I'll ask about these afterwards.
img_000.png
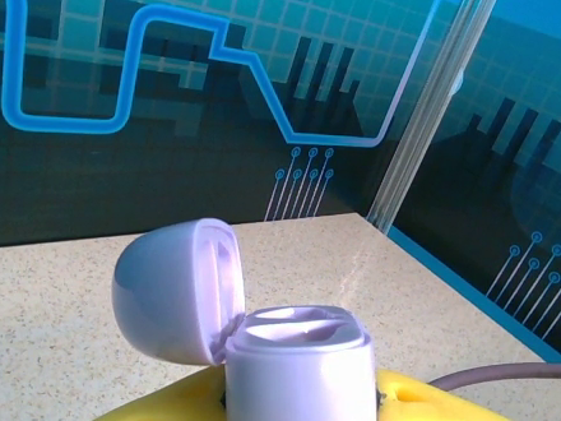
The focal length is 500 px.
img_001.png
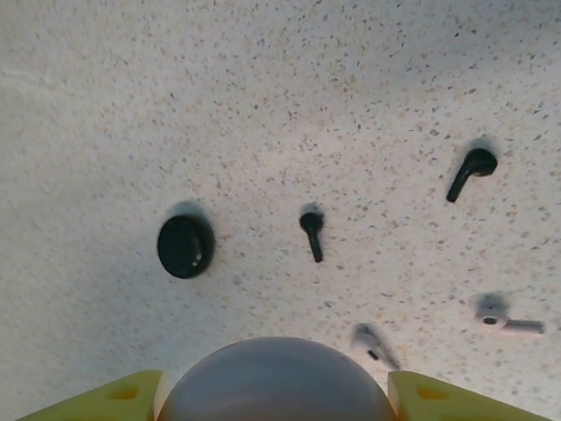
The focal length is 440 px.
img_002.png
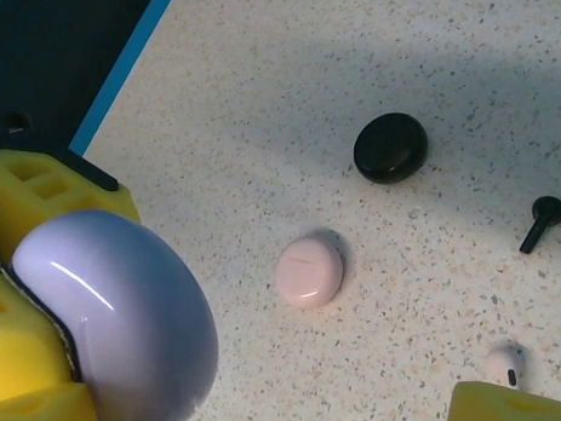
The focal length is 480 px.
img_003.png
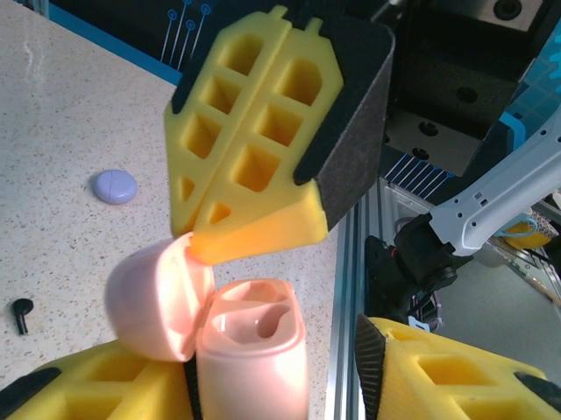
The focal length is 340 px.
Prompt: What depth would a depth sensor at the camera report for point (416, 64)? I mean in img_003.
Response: 3.9 in

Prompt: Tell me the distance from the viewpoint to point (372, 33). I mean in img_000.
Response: 29.2 in

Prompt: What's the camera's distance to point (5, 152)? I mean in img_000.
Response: 20.8 in

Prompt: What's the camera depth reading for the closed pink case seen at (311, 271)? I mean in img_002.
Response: 12.2 in

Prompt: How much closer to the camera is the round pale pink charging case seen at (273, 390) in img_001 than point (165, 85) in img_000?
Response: 20.6 in

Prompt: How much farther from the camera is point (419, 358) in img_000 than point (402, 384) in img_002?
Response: 14.0 in

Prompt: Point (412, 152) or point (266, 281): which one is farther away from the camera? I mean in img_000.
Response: point (412, 152)

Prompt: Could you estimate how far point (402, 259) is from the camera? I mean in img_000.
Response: 33.4 in

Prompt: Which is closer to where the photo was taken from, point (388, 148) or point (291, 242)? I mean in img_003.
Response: point (291, 242)

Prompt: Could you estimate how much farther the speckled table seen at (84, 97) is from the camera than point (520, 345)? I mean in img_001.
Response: 6.7 in

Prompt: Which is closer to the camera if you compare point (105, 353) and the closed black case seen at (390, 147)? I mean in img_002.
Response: point (105, 353)

